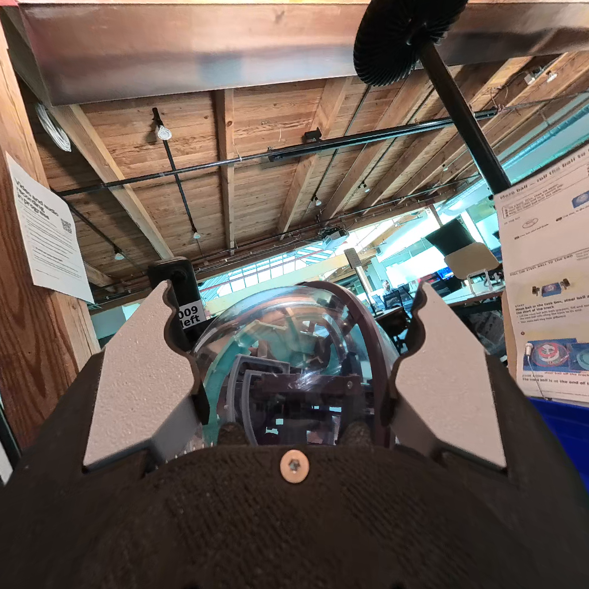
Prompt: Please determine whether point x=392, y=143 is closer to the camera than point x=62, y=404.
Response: No.

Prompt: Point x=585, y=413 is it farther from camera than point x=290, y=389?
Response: Yes.

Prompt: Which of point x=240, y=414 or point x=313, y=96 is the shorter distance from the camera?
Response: Point x=240, y=414.

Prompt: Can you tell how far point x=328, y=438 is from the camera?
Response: 11.9 centimeters.

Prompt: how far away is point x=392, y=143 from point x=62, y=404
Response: 551.1 centimeters.

